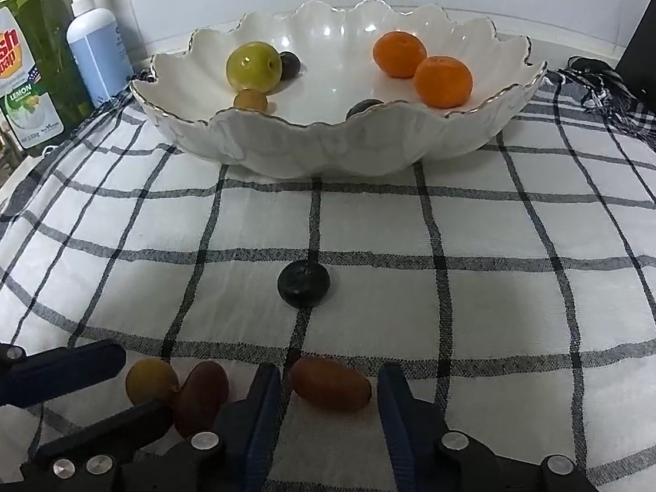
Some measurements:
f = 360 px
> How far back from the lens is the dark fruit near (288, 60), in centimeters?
29.1cm
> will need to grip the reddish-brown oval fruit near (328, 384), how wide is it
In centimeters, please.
1.7cm
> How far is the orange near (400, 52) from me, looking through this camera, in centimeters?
26.4cm
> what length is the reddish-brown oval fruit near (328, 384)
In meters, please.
0.030m
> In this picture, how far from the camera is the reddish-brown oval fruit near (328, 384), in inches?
4.8in
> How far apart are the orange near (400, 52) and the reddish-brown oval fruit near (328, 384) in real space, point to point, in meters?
0.276m
